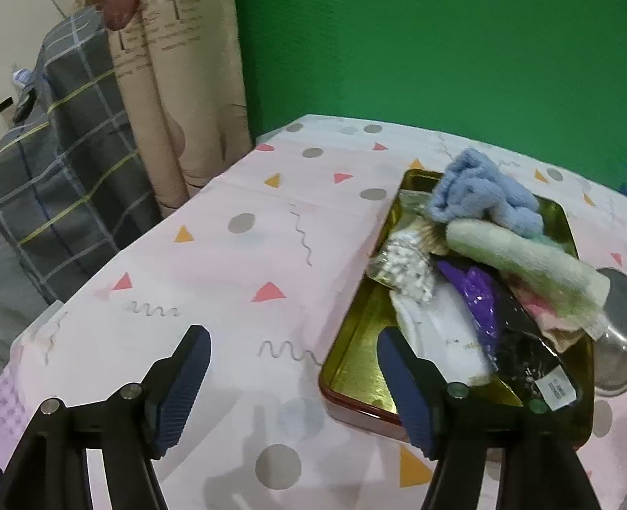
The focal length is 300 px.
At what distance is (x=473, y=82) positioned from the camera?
36.5 cm

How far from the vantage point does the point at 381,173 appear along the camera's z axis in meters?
0.372

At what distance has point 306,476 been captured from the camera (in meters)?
0.150

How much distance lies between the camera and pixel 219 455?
0.530 feet

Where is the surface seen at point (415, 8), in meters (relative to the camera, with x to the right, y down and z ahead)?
(0.166, -0.379, 0.330)

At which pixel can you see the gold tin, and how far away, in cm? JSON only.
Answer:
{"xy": [358, 365], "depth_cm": 20.2}

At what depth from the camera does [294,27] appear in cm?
45.1

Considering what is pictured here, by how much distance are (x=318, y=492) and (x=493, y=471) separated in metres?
0.115

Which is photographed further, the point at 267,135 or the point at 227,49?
the point at 267,135

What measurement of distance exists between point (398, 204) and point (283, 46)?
17.89 inches

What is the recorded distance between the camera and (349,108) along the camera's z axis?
51.5 centimetres

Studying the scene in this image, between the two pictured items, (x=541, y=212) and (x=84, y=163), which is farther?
(x=84, y=163)

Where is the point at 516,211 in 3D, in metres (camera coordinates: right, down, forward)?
(0.162, -0.034, 0.198)

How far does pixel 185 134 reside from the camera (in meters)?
0.414

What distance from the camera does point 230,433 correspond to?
0.567 ft

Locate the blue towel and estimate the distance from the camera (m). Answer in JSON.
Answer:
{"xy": [481, 198], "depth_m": 0.182}

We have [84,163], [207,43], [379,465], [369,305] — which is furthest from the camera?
[84,163]

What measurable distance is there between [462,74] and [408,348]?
45.8 cm

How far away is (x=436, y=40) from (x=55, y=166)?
0.741 metres
